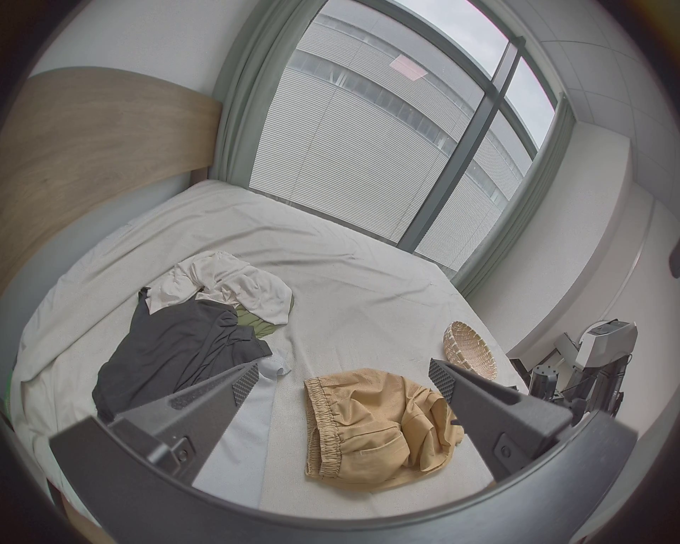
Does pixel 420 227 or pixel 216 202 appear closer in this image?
pixel 216 202

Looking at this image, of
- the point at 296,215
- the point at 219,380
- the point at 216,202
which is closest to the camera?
the point at 219,380

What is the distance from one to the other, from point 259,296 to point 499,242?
2096 mm

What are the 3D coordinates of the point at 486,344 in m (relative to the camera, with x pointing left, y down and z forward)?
(-0.634, 0.310, 0.634)

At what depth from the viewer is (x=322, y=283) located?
0.632 m

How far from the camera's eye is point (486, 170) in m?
1.176

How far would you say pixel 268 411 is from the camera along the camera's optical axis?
26.3cm

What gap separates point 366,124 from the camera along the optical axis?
1012 millimetres

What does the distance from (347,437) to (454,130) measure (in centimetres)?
185.5

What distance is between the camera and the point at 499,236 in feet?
4.647

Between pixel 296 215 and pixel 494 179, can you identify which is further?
pixel 494 179

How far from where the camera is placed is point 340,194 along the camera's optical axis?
1270 millimetres

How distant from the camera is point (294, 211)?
3.551 feet

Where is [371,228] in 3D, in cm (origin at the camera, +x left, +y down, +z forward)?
(-25.8, -36.4, 146.8)

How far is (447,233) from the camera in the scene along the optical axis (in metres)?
1.482

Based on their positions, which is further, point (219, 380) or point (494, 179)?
point (494, 179)

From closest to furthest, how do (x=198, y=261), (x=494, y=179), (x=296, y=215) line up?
(x=198, y=261) → (x=296, y=215) → (x=494, y=179)

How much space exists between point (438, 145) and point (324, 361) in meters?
1.617

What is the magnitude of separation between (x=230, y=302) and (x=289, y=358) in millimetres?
184

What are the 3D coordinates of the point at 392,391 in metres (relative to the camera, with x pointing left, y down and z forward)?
(-0.123, 0.276, 0.374)

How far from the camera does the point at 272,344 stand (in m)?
0.380

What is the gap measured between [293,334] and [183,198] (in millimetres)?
790

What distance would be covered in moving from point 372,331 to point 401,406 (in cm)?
24.2
